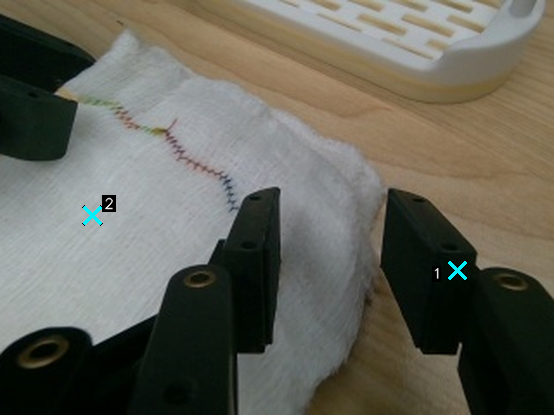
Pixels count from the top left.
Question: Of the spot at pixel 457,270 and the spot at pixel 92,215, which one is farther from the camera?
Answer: spot at pixel 92,215

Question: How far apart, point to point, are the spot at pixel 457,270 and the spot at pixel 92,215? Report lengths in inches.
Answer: 4.7

